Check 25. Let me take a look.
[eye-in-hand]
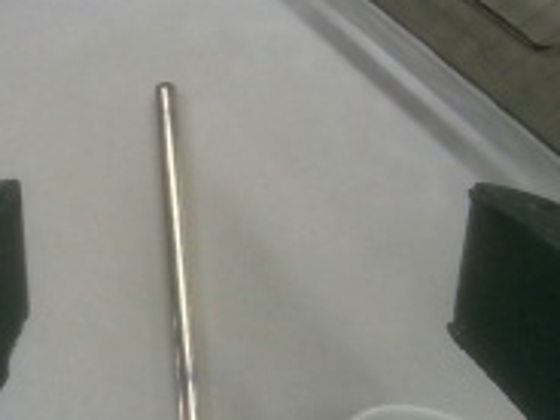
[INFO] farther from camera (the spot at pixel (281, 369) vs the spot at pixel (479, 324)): The spot at pixel (281, 369).
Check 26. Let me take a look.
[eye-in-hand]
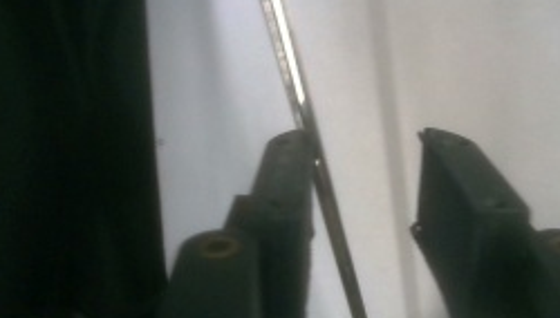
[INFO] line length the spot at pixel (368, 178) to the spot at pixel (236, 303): 15.1 cm.
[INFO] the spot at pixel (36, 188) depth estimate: 24.4 cm.
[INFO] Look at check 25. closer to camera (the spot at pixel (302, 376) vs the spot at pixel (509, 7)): The spot at pixel (302, 376).
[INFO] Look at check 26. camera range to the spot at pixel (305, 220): 8.2 cm.
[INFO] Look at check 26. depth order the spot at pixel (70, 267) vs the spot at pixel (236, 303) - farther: The spot at pixel (70, 267).
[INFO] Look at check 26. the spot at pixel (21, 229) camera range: 24.0 cm.
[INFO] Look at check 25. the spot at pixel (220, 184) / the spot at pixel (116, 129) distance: 4.1 cm.
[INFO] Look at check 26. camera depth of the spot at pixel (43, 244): 24.4 cm.
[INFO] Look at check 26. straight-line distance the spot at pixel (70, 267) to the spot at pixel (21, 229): 2.8 cm.
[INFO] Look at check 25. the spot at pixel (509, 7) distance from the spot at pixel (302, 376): 15.4 cm.
